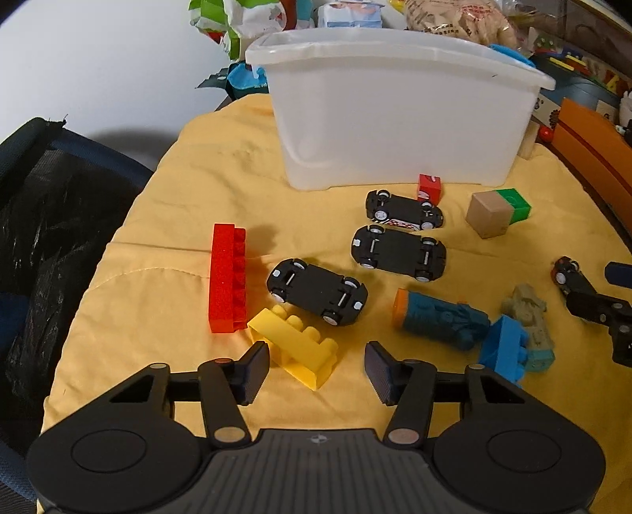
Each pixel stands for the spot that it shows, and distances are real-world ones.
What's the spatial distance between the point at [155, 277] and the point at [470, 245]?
Approximately 25.9 cm
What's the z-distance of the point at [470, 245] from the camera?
Approximately 21.7 cm
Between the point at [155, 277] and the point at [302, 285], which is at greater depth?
The point at [155, 277]
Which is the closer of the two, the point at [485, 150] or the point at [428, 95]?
The point at [428, 95]
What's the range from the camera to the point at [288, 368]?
Approximately 16.0 cm
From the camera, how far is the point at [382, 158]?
Approximately 24.5 cm
